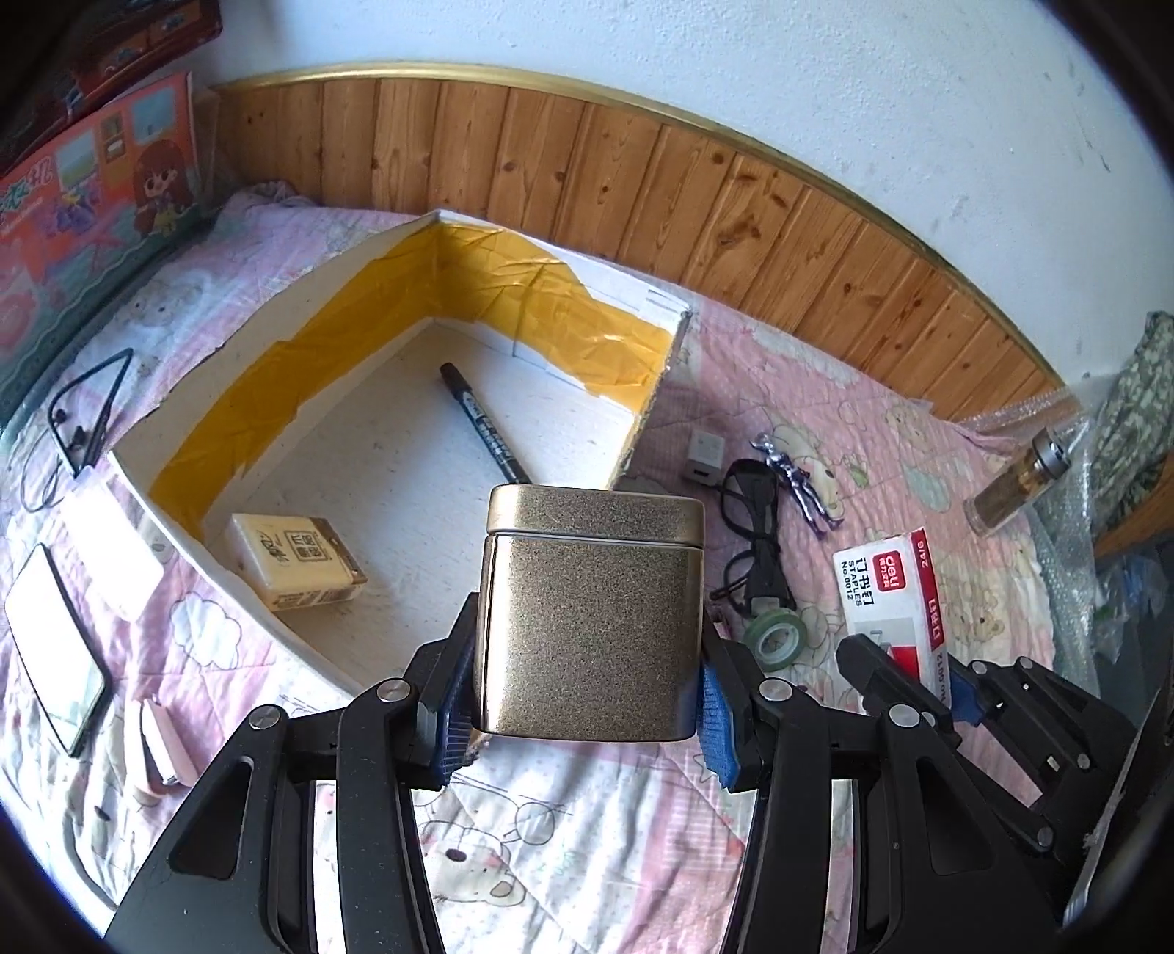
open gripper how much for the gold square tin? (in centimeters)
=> 4.8
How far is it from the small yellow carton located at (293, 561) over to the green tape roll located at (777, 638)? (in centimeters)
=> 30.2
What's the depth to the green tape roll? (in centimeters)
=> 27.9
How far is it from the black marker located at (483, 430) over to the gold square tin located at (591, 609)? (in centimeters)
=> 25.5
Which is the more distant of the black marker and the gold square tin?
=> black marker
